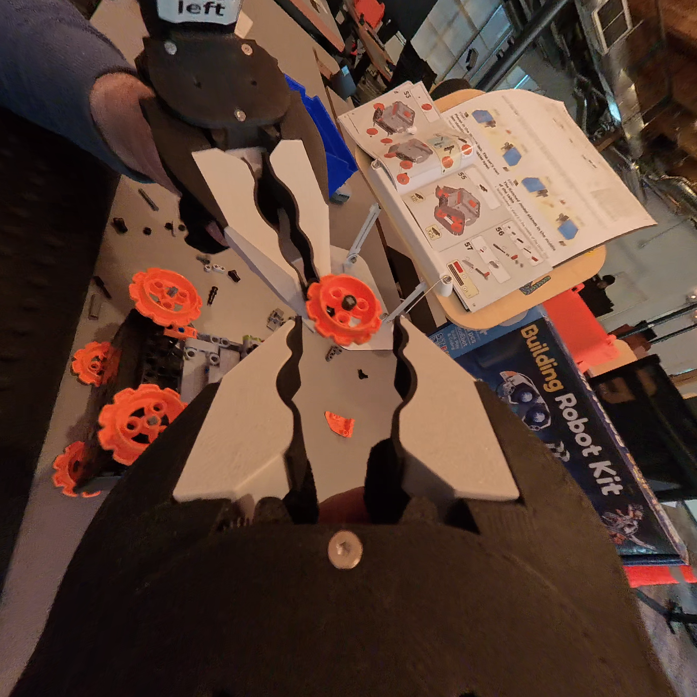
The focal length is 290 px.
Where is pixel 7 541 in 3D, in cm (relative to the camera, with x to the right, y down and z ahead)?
(-19.8, 11.2, 17.0)

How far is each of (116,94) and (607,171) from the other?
0.639m

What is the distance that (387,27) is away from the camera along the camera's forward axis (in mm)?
4780

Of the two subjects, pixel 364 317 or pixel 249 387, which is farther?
pixel 364 317

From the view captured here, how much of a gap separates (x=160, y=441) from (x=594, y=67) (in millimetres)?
7829

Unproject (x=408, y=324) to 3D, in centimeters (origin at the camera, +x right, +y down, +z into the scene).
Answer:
(2.5, -1.0, 12.3)

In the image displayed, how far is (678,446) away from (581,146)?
1.014 metres

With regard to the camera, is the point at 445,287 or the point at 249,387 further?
the point at 445,287

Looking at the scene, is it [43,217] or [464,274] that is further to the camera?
[464,274]

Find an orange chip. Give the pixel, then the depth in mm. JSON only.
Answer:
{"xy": [339, 423], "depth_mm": 375}

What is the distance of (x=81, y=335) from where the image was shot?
250 mm

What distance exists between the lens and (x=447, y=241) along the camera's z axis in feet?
1.254

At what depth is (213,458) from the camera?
0.068 metres

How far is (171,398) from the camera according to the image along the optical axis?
155mm

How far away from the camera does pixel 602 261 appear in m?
0.384

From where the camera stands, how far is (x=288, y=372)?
100 millimetres

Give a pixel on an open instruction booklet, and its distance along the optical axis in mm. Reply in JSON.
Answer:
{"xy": [490, 181], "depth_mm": 409}

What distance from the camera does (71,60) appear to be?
0.665 ft

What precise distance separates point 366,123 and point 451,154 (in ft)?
0.467
